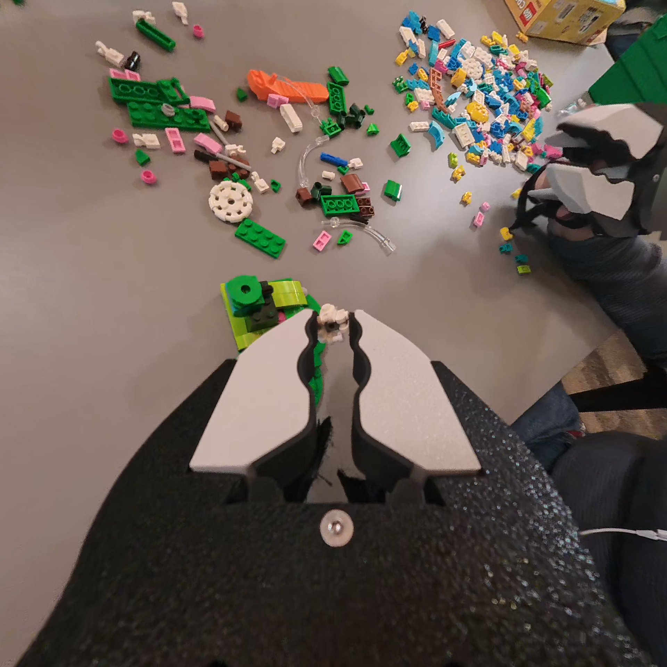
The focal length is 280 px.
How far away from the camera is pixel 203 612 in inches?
1.59

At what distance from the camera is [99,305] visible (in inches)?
6.03

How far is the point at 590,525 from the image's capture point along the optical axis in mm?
272

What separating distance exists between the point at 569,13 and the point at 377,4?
402 millimetres

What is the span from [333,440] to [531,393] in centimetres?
20.9

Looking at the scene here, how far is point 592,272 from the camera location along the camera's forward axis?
0.322m

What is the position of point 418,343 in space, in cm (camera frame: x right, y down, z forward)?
(7.1, 0.8, 23.2)

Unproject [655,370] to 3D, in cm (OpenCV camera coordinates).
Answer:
(49.7, 5.7, 43.2)

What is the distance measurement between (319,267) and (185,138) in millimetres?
127

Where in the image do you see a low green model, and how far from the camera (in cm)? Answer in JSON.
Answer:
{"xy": [256, 307], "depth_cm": 15.4}

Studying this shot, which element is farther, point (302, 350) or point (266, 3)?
point (266, 3)

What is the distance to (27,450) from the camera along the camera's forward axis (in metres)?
0.129

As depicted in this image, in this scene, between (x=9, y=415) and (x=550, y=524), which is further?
(x=9, y=415)

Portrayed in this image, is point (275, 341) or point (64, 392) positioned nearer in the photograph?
point (275, 341)

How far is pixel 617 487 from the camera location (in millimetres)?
285

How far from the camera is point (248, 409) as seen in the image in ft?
0.251

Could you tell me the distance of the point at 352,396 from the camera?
0.198 m

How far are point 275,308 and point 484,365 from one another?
199 millimetres
